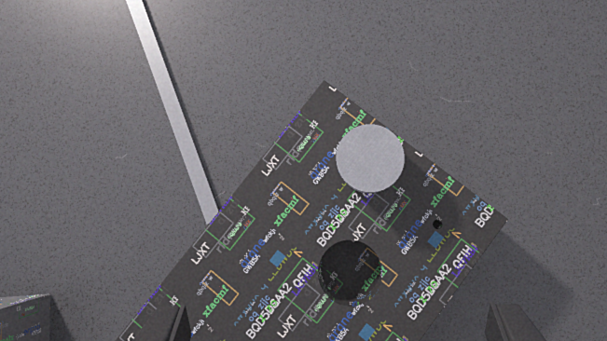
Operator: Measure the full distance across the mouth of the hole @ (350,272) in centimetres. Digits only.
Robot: 4
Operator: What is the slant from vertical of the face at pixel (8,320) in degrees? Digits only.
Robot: 0
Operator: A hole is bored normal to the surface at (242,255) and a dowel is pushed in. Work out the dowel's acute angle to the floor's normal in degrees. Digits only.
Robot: 0
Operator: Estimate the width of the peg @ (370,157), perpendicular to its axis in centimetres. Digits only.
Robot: 4
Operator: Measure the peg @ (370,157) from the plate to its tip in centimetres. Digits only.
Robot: 3
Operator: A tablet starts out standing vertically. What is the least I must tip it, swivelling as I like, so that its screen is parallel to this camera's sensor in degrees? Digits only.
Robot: 83
